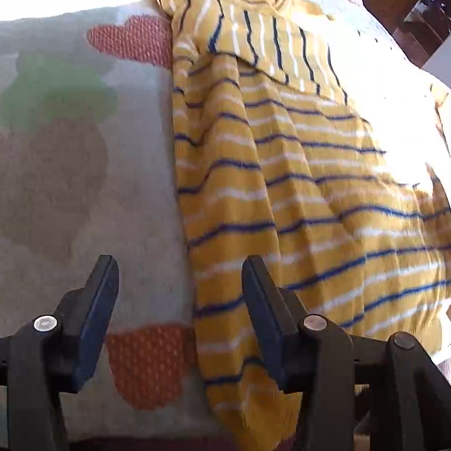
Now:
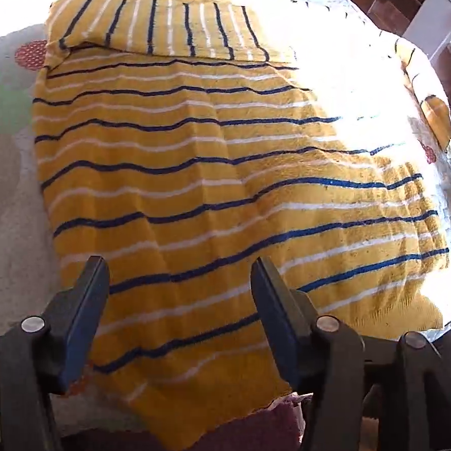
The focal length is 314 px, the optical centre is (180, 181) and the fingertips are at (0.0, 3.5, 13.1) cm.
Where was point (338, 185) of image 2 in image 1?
[393, 214]
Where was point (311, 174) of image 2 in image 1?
[379, 202]
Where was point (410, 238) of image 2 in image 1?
[441, 266]
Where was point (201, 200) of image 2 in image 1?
[300, 216]
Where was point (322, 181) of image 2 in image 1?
[385, 209]
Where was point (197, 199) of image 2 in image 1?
[297, 214]
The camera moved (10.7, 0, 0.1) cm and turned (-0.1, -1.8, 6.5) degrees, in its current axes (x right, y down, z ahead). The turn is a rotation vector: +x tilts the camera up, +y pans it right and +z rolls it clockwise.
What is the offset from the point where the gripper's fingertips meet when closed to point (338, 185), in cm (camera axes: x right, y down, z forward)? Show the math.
In image 1: (393, 214)
Lens distortion: too large to triangulate
Estimated depth ≈ 23.6 cm
Right of the camera ≈ 13.0 cm
Down from the camera ≈ 0.3 cm
From the fingertips = (right, down, depth) − fingertips = (13.0, 0.3, 23.6) − (0.0, 3.5, 13.1) = (13.0, -3.2, 10.5) cm
Would closing now pinch that exact spot? no
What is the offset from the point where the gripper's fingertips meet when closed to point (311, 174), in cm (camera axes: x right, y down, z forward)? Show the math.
In image 1: (379, 202)
Lens distortion: too large to triangulate
Estimated depth ≈ 22.7 cm
Right of the camera ≈ 10.1 cm
Down from the camera ≈ -0.6 cm
From the fingertips = (right, down, depth) − fingertips = (10.1, -0.6, 22.7) − (0.0, 3.5, 13.1) = (10.1, -4.1, 9.6) cm
Would closing now pinch that exact spot? no
